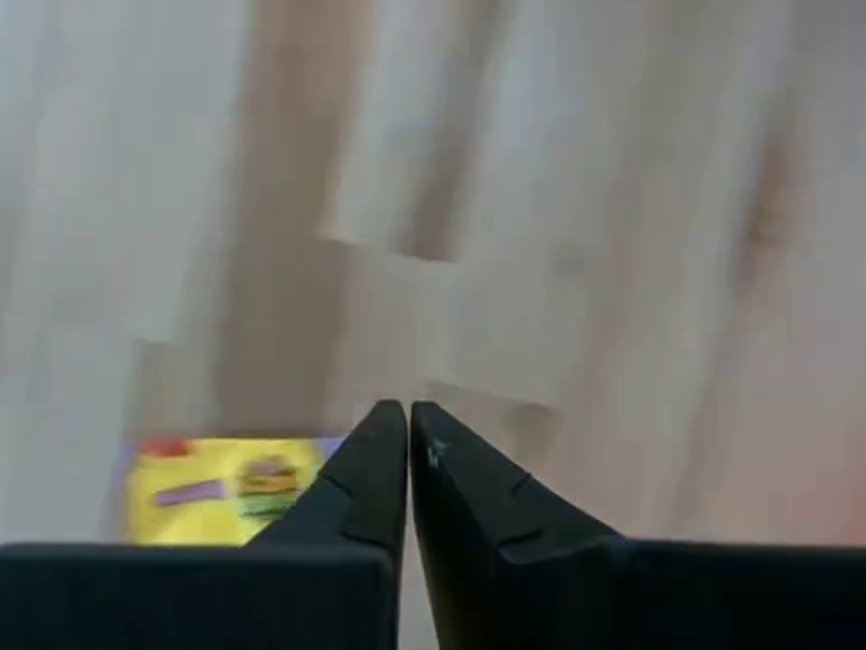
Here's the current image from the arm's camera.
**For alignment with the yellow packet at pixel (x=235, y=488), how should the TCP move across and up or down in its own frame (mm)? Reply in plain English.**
The move is 52 mm left and 64 mm down.

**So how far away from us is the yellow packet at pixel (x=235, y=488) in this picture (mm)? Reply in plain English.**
Roughly 200 mm.

